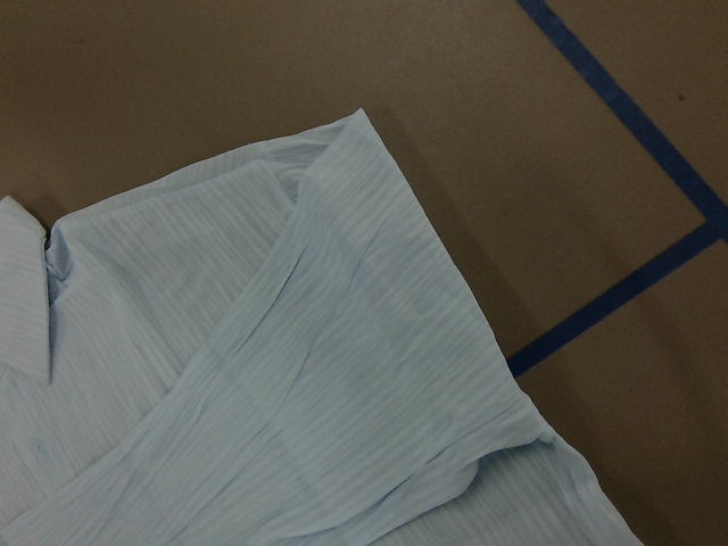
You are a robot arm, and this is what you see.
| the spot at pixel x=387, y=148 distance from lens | 285mm. |
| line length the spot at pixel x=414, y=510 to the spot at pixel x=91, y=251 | 251mm. |
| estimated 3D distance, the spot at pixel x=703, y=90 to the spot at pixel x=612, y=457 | 178mm. |
